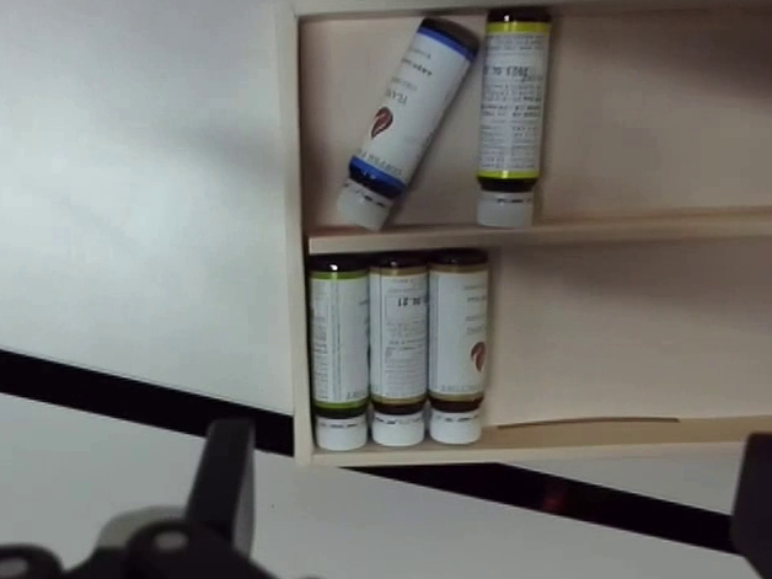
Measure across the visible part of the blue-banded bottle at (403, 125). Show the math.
Physical size ≈ 2.4 cm
Opposite edges: (376, 112), (433, 141)
Size in pixels = √((433 - 376)² + (141 - 112)²) = 64 px
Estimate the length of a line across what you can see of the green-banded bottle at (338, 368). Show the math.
Physical size ≈ 7.8 cm
Opposite edges: (338, 261), (338, 450)
Size in pixels = 450 - 261 = 189 px
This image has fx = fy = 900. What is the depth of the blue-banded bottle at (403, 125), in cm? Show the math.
Depth = focal length · physical size / size in pixels = 900 · 2.4 / 64 = 33.8 cm
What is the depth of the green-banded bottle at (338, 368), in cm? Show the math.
Depth = focal length · physical size / size in pixels = 900 · 7.8 / 189 = 37.1 cm
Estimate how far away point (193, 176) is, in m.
0.36
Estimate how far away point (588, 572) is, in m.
0.42
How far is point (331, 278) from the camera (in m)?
0.35
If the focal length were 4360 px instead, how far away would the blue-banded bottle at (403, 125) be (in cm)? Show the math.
Depth = focal length · physical size / size in pixels = 4360 · 2.4 / 64 = 163.5 cm
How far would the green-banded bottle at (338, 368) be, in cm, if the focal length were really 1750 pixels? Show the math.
Depth = focal length · physical size / size in pixels = 1750 · 7.8 / 189 = 72.2 cm
